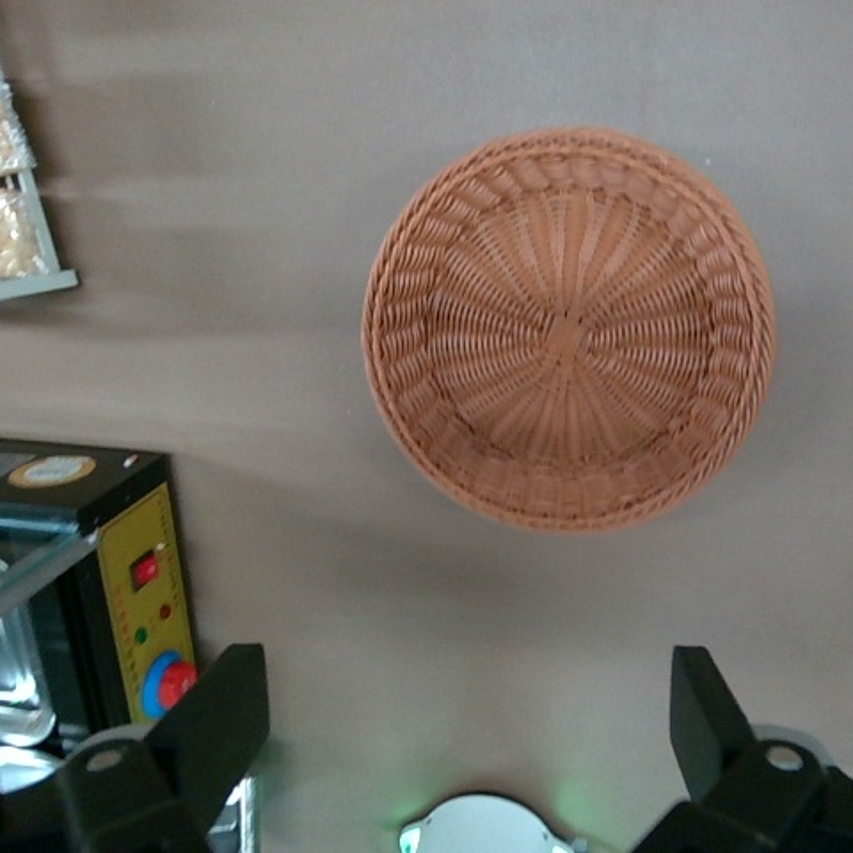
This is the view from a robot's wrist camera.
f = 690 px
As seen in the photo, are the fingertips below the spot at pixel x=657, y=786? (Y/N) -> N.
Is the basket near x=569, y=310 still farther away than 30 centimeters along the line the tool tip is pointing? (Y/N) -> Y
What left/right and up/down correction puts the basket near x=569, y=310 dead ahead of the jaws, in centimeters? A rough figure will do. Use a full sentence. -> To point right at the basket near x=569, y=310, I need to shift 5 centimeters to the right and 9 centimeters up.
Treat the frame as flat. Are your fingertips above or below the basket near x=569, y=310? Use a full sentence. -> In the frame, the fingertips are below the basket near x=569, y=310.
